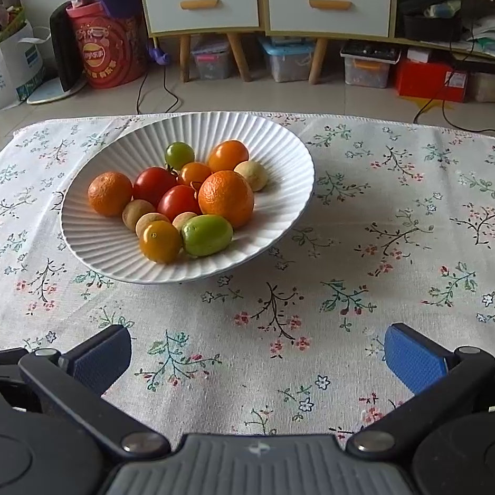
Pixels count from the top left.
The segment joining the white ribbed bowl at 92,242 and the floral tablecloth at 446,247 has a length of 10.9 inches.
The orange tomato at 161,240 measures 1.1 inches across.
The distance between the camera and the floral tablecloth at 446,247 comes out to 11.5 inches.
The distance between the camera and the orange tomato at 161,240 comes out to 9.8 inches.
